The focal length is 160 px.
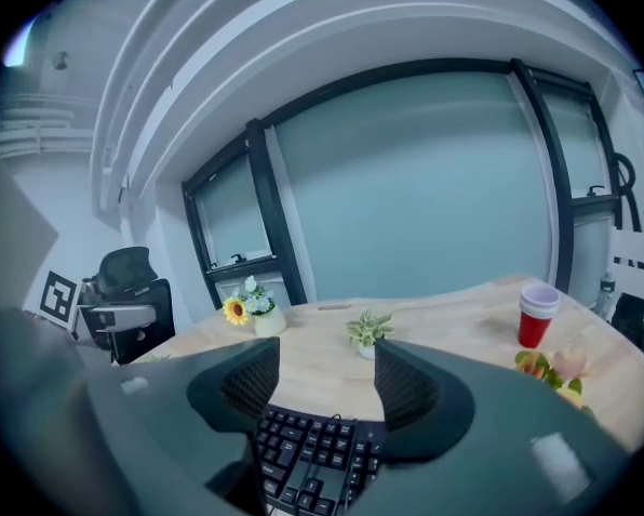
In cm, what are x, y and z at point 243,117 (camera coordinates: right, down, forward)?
(-45.6, -80.9, 71.8)

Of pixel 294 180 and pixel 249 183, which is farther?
pixel 249 183

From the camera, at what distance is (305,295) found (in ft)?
3.368

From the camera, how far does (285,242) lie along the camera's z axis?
92.1 centimetres

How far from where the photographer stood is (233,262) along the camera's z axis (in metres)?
1.198

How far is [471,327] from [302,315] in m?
0.501

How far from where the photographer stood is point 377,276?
2.800ft

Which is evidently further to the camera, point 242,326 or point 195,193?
point 195,193

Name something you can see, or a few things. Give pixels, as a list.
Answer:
- thin black cable (306,476)

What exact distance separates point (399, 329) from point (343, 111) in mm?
1011

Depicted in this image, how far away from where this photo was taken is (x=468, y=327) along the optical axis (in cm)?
26.9

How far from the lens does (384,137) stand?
667mm

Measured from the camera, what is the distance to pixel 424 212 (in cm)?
69.1

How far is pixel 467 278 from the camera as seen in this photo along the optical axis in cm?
67.4

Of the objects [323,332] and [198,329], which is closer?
[323,332]

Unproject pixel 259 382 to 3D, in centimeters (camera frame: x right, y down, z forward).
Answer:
(-3.3, 6.6, 7.2)

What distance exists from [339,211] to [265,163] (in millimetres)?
514

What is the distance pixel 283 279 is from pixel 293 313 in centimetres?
38.8
